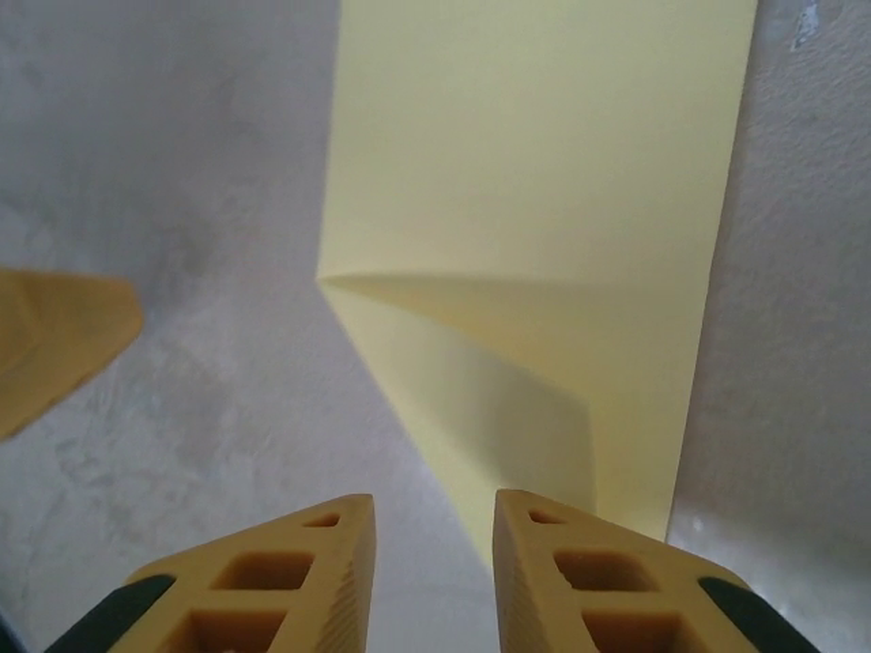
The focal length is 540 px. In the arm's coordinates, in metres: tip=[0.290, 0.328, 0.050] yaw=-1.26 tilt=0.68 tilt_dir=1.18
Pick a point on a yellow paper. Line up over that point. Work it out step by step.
Yellow paper: pixel (531, 150)
Spot straight below the gripper: (520, 462)
Error right in the image ≈ 0.004 m
Error up in the image ≈ 0.071 m
Image right, in the arm's axes = (cos(yaw), sin(yaw)) = (cos(-1.26), sin(-1.26)) = (0.306, -0.952)
Image up, in the arm's axes = (-sin(yaw), cos(yaw)) = (0.952, 0.306)
Move = error right × image right + error up × image up = 0.004 × (0.306, -0.952) + 0.071 × (0.952, 0.306) = (0.069, 0.018) m
New position = tip + move = (0.290, 0.328) + (0.069, 0.018) = (0.359, 0.346) m
Length of the move = √(0.069² + 0.018²) = 0.071 m
Already lined up (within 0.02 m)? 0.071 ≥ 0.02, so no
